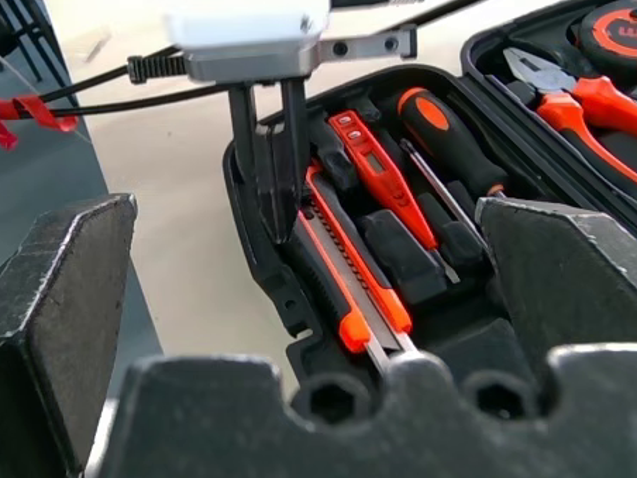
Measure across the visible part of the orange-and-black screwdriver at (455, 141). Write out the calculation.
Real size ≈ 2.0 cm
Edge pixels: (438, 159), (468, 129)
Apparent size = √((468 - 438)² + (159 - 129)²) = 42 px
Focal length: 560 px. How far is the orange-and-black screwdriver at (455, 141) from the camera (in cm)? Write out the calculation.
Depth = focal length · real size / apparent size = 560 · 2.0 / 42 = 26.7 cm
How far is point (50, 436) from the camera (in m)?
0.066
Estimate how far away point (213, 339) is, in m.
0.250
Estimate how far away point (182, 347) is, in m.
0.251
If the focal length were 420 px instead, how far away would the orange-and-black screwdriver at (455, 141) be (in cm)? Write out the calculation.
Depth = focal length · real size / apparent size = 420 · 2.0 / 42 = 20.0 cm
